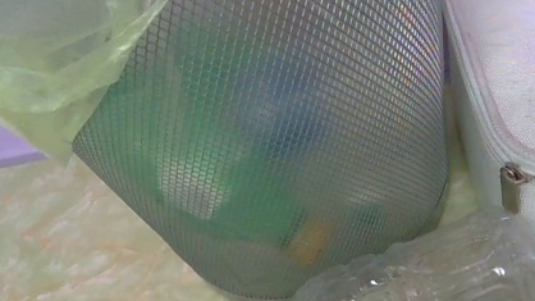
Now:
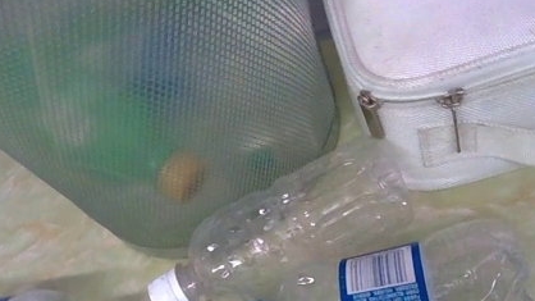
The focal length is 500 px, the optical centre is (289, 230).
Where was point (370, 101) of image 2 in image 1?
[517, 176]
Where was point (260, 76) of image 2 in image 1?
[394, 134]
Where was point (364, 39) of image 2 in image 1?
[510, 103]
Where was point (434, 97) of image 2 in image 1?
out of view
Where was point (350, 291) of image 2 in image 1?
out of view
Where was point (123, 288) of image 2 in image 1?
out of view
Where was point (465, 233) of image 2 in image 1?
out of view
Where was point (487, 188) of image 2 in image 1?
out of view
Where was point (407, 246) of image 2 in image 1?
out of view
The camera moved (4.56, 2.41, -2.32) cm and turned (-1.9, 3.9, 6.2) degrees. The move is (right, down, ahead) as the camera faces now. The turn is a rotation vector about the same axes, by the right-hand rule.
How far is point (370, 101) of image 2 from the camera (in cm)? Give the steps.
In image 1: (517, 176)
Lens distortion: small
Corrected for the turn = (517, 176) rotated by (1.9, -3.9, -6.2) degrees = (470, 139)
Disparity in x = 470 − 370 = 100 px
Pixels from centre = 470 − 289 = 181 px
Depth = (focal length × move right − pixels from centre × move ahead) / disparity = (500 × 4.56 − 181 × (-2.32)) / 100 = (2280 − (-419.92)) / 100 = 2699.92 / 100 = 27.0 cm
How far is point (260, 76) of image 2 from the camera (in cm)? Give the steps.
In image 1: (394, 134)
Lens distortion: small
Corrected for the turn = (394, 134) rotated by (1.9, -3.9, -6.2) degrees = (348, 109)
Disparity in x = 348 − 260 = 88 px
Pixels from centre = 348 − 289 = 59 px
Depth = (focal length × move right − pixels from centre × move ahead) / disparity = (500 × 4.56 − 59 × (-2.32)) / 88 = (2280 − (-136.88)) / 88 = 2416.88 / 88 = 27.5 cm
